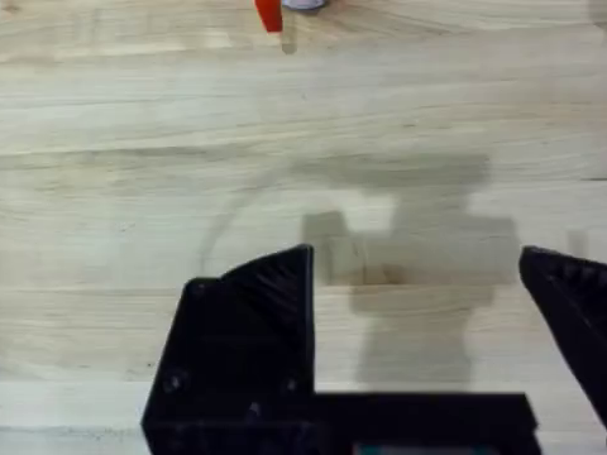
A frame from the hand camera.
depth of the surface at (53, 274)
A) 0.88 m
B) 0.47 m
B
depth from camera for the surface at (420, 127)
A) 0.21 m
B) 0.30 m
C) 0.43 m
C
depth of the surface at (92, 231)
A) 0.46 m
B) 0.31 m
A
